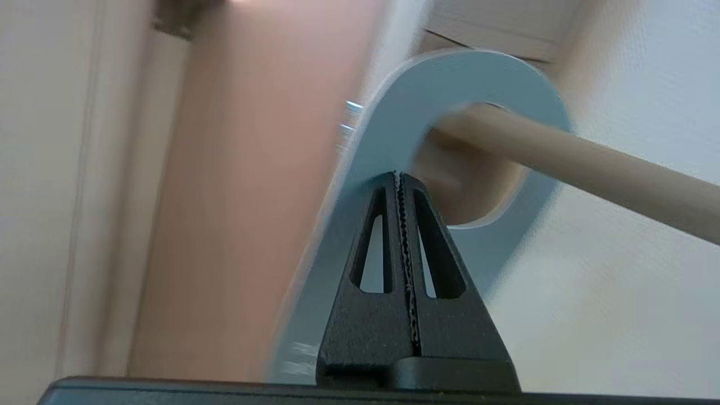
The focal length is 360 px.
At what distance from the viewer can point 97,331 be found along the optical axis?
49.7 centimetres

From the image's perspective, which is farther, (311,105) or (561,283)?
(311,105)

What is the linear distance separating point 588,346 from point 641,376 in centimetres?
2.2

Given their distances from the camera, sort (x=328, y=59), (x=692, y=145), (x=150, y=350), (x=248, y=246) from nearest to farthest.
(x=692, y=145)
(x=328, y=59)
(x=248, y=246)
(x=150, y=350)

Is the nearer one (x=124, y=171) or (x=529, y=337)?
(x=529, y=337)

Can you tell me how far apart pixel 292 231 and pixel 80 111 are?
25.0 centimetres

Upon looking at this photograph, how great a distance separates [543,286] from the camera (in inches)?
6.83

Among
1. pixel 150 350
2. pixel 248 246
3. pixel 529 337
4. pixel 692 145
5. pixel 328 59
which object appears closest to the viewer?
pixel 692 145

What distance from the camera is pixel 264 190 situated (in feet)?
1.187

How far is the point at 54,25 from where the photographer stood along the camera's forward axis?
31.5 centimetres

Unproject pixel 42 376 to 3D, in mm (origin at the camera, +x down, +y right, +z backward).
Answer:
(227, -417, -466)

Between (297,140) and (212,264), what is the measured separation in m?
0.205

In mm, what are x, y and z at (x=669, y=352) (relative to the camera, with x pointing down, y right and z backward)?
(62, 128, -148)

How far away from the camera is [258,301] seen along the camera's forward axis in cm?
38.1

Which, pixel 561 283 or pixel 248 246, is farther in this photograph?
pixel 248 246

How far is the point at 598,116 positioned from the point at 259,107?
29.2cm

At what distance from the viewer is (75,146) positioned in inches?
14.68

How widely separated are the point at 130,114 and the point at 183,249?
0.578 ft

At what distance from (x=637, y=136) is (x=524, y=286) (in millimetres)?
83

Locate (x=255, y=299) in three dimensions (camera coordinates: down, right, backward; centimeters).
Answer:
(10.3, -11.3, -38.3)

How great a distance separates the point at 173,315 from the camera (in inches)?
19.59

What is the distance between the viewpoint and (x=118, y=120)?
0.391m

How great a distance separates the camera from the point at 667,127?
14.6 cm
